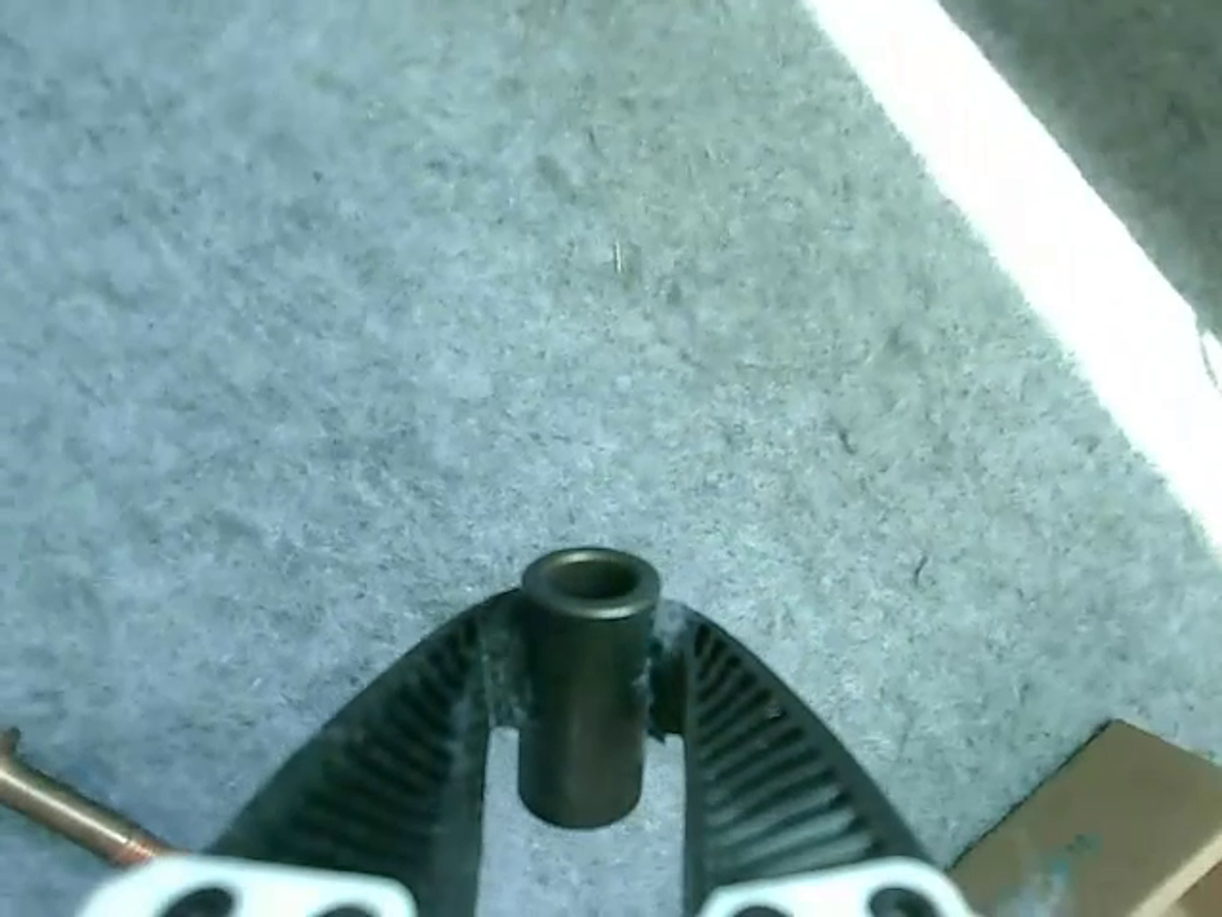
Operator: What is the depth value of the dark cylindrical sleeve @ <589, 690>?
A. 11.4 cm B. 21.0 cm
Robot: A
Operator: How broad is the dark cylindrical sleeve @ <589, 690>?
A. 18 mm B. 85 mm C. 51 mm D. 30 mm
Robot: A
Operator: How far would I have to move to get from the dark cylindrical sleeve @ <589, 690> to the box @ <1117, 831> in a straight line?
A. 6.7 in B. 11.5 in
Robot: A
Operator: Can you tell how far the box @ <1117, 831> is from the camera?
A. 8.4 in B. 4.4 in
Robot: A
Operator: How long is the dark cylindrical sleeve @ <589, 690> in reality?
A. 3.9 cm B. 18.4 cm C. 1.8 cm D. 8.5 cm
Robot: A
